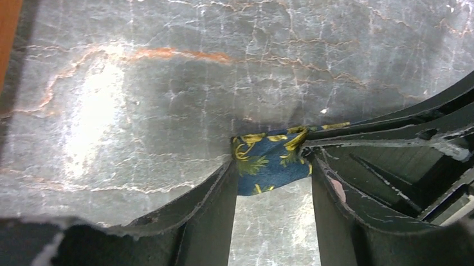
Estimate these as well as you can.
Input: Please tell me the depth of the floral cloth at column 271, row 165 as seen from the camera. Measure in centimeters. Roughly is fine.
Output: The image puts the floral cloth at column 271, row 165 at a depth of 17 cm.
